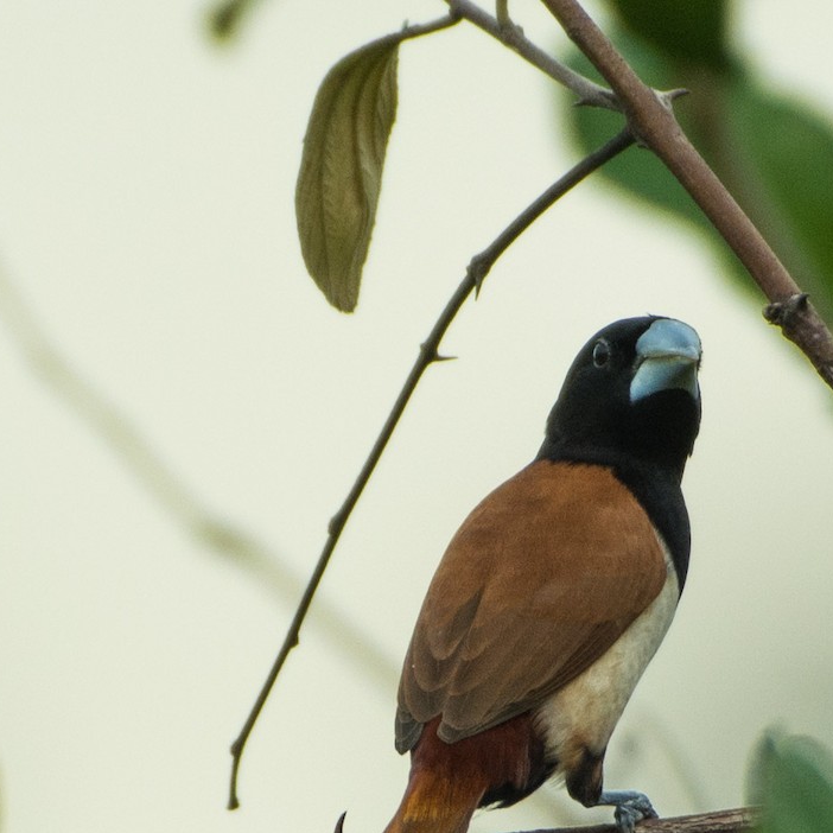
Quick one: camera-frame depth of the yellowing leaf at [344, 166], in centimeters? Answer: 47.2 cm
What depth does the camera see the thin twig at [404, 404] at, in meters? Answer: 0.486 m
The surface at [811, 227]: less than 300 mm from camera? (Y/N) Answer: N
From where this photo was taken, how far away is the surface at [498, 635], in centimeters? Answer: 70.9 cm
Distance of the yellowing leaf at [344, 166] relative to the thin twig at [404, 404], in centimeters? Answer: 4.2 cm
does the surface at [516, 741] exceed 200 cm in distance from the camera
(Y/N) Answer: N
